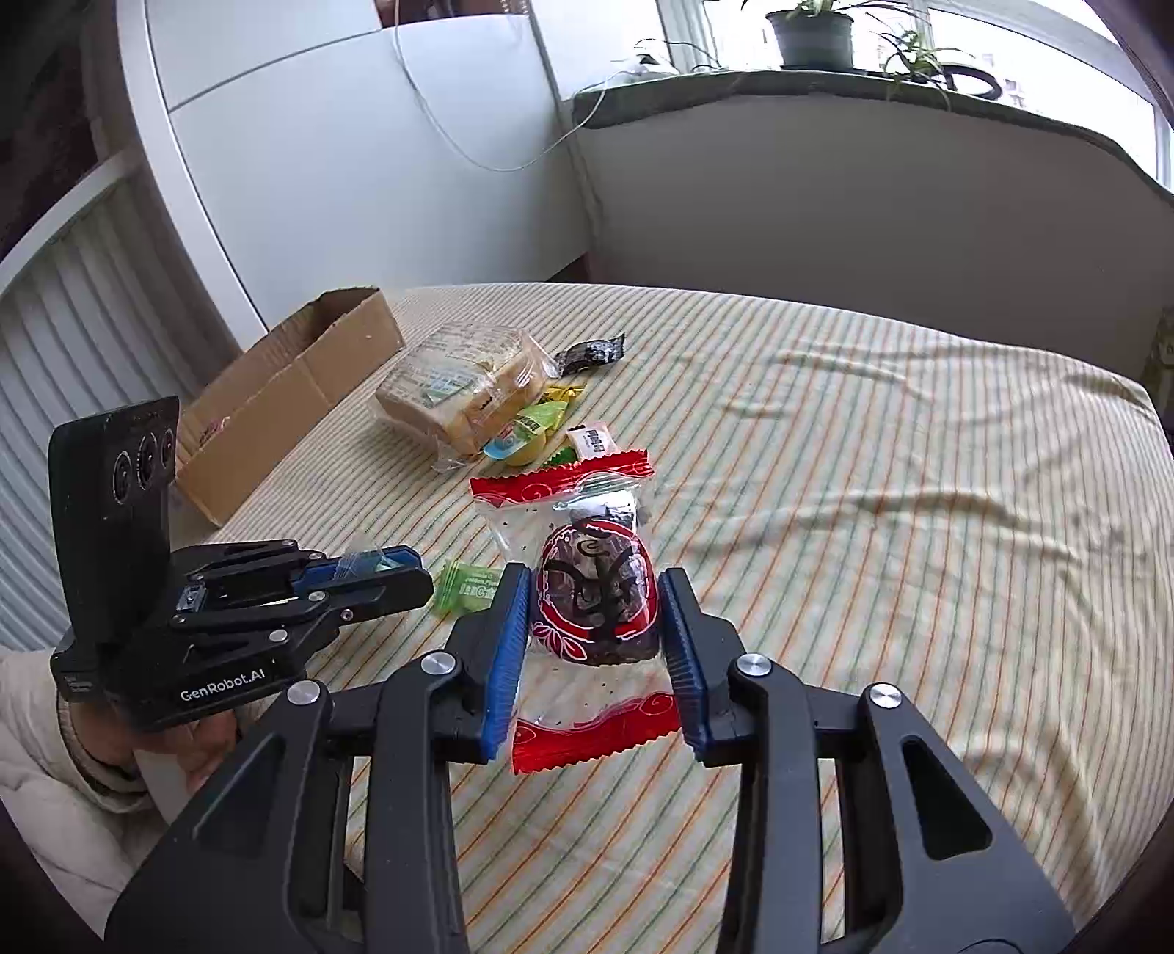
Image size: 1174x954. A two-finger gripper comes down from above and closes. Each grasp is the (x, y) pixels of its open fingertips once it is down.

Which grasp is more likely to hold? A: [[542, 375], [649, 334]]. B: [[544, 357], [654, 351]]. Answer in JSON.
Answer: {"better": "B", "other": "slips"}

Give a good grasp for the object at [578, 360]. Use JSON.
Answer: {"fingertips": [[558, 354], [638, 357]]}

